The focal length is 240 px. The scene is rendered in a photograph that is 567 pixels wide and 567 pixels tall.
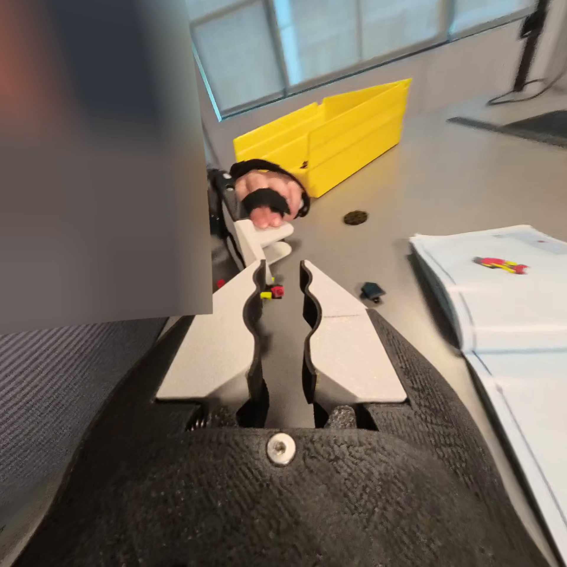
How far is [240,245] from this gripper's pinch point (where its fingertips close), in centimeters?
7.0

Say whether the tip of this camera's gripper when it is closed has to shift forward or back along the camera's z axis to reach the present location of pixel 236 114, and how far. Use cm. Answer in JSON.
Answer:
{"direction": "forward", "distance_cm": 226.9}

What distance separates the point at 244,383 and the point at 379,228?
27.5 centimetres

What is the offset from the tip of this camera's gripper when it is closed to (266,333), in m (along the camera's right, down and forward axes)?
(-0.015, 0.059, 0.063)

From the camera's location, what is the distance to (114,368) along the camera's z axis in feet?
0.66

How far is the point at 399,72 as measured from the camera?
225.4 centimetres

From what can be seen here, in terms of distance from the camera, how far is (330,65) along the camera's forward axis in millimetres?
2268

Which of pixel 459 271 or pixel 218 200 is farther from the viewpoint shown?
pixel 218 200

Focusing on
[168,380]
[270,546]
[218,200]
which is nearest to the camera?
[270,546]

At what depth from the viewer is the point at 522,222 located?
0.23 m

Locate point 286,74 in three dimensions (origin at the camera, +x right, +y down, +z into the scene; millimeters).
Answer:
(33, -2016, 2295)

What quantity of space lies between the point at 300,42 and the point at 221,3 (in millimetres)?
712

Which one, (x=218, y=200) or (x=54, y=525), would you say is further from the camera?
(x=218, y=200)

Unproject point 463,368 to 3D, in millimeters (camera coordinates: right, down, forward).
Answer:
(115, 54, 152)

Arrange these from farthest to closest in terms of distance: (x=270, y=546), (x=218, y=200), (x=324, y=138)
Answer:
(x=324, y=138)
(x=218, y=200)
(x=270, y=546)

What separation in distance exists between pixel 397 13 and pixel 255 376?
3.27m

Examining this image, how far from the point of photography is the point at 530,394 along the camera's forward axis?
0.13 metres

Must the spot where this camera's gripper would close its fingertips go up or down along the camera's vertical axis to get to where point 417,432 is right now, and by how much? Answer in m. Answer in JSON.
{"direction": "down", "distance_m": 0.049}

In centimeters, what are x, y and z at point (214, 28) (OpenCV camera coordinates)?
(-60.9, -226.3, 211.1)

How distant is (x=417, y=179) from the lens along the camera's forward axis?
0.36m

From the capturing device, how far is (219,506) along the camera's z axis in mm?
42

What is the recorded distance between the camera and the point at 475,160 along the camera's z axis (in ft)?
1.17

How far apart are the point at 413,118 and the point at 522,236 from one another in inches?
22.29

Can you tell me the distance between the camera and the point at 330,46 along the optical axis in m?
2.19

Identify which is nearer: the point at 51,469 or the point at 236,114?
the point at 51,469

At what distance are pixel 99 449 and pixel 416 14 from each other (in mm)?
3348

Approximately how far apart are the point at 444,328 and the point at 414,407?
0.464ft
